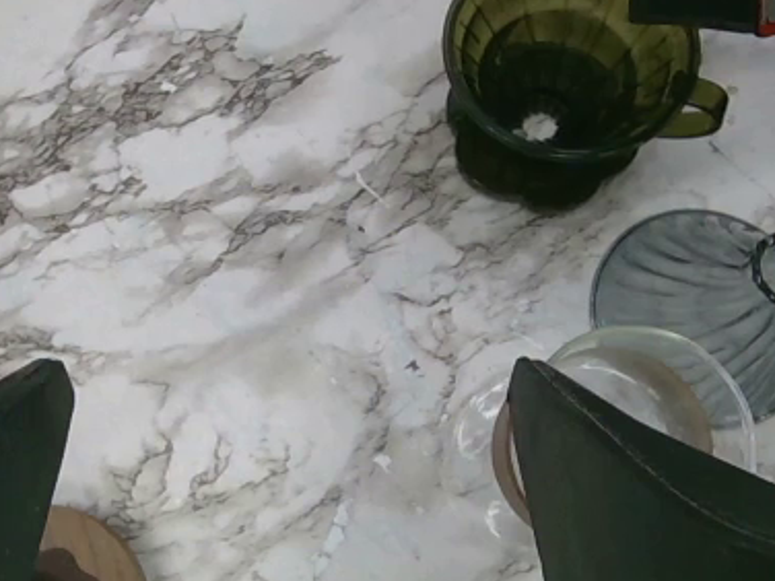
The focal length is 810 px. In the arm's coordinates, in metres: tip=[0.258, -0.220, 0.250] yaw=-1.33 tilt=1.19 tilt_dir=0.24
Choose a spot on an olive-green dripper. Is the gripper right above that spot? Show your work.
Olive-green dripper: pixel (563, 83)
Going straight down, the gripper lands at: (316, 476)
Offset right in the image ≈ 0.124 m
Offset up in the image ≈ 0.189 m
Image right, in the arm's axes = (cos(yaw), sin(yaw)) = (cos(-1.33), sin(-1.33)) = (0.238, -0.971)
Image up, in the arm's axes = (-sin(yaw), cos(yaw)) = (0.971, 0.238)
Move = offset right · image right + offset up · image up = 0.124 · (0.238, -0.971) + 0.189 · (0.971, 0.238) = (0.213, -0.075) m
New position = tip + move = (0.258, -0.220) + (0.213, -0.075) = (0.471, -0.295) m
Length of the move = √(0.213² + (-0.075)²) = 0.226 m
Lined up (within 0.02 m)? 0.226 ≥ 0.02, so no
